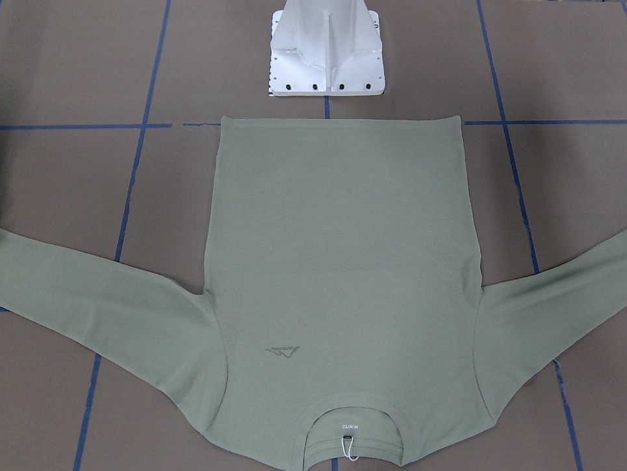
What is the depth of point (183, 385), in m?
0.746
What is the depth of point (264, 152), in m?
0.960
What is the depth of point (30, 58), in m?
1.039
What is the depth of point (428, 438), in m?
0.734
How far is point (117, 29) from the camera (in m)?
1.086
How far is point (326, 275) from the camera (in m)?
0.846
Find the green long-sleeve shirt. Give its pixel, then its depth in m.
(341, 322), 0.814 m
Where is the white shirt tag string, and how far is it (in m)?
(351, 441), 0.726 m
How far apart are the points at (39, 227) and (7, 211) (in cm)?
7.8
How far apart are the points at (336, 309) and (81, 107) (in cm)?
71.9
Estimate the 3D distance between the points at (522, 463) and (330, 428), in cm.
31.6
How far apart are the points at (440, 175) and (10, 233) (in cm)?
84.5
